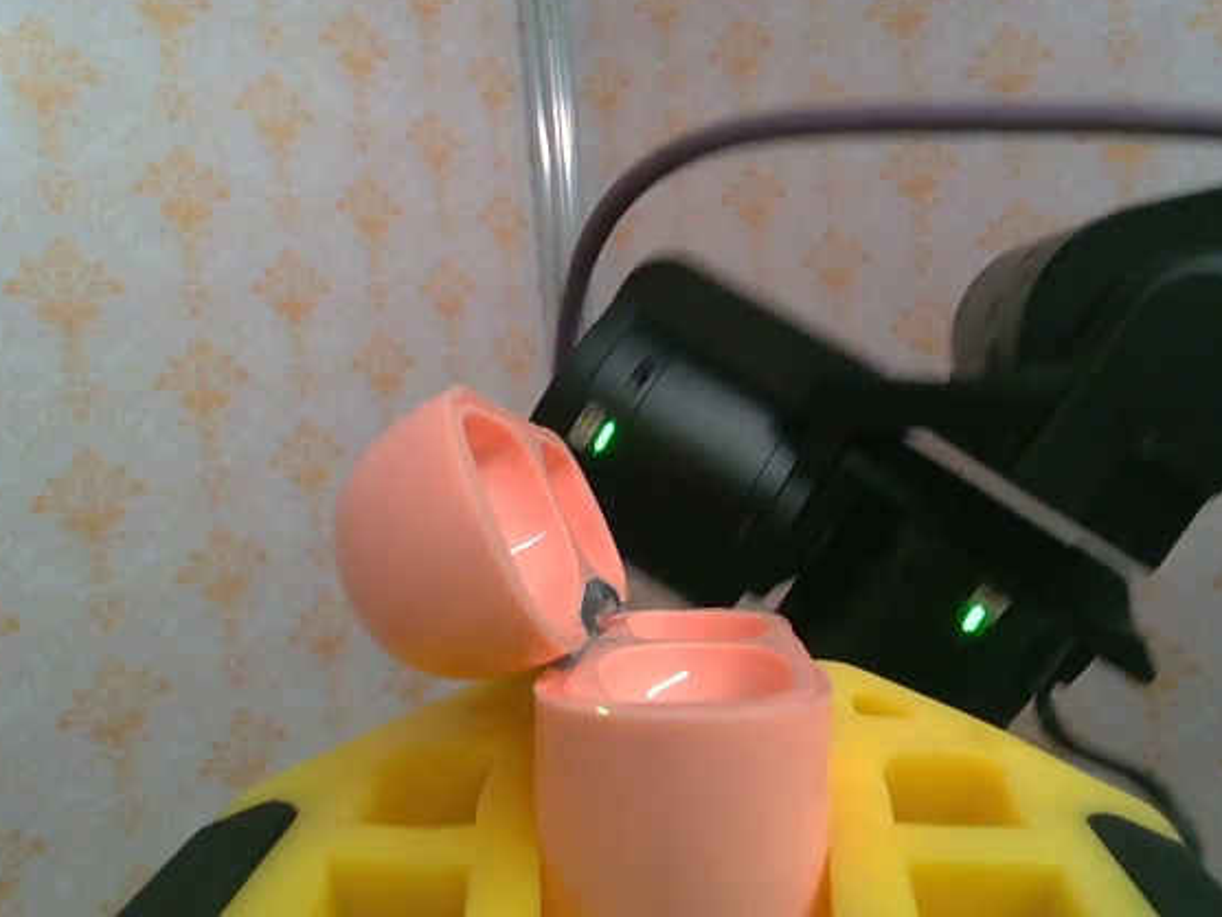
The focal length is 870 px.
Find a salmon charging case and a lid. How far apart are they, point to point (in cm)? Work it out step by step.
Salmon charging case: at (683, 720), depth ≈ 5.1 cm
Lid: at (479, 564), depth ≈ 6.1 cm
Offset across the image ≈ 1.6 cm
Depth offset = 6.1 - 5.1 = 1.0 cm
Straight-line distance = √(offset across the image² + depth offset²) = √(1.6² + 1.0²) = 1.9 cm
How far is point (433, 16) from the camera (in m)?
0.716
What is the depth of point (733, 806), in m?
0.052
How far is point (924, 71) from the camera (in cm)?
64.1
